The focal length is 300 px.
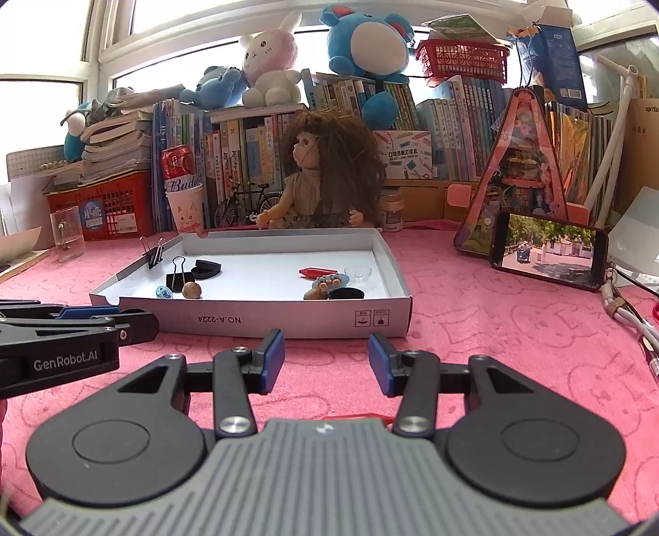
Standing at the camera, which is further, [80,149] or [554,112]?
[80,149]

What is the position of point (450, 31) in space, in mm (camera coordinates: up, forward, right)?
(458, 444, 248)

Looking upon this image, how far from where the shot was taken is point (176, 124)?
0.558m

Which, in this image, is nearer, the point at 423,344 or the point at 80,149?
the point at 423,344

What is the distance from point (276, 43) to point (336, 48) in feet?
0.491

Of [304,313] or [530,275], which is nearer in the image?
[304,313]

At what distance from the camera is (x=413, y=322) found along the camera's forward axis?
0.849 ft

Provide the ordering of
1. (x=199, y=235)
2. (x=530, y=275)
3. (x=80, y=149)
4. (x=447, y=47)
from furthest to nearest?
(x=80, y=149) → (x=447, y=47) → (x=199, y=235) → (x=530, y=275)

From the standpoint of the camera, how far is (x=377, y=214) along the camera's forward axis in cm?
51.9

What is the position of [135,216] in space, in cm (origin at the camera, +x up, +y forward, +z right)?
(10.4, 59.5, -43.0)

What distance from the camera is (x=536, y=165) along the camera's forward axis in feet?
1.088

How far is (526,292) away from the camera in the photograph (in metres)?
0.294

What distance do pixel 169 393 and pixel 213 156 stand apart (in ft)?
2.073

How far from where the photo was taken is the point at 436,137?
1.803 feet

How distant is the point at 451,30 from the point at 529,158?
334 millimetres

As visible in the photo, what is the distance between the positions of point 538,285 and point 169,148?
64.7 cm

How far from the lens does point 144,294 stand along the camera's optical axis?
307mm

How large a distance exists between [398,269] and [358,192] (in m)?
0.227

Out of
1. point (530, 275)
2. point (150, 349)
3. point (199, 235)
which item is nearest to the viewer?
point (150, 349)

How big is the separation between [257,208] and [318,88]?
0.291 m

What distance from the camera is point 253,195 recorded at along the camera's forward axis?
0.622 metres

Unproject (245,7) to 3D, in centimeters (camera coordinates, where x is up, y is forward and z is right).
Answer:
(69.1, 59.9, -21.7)

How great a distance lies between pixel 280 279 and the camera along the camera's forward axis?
0.351m
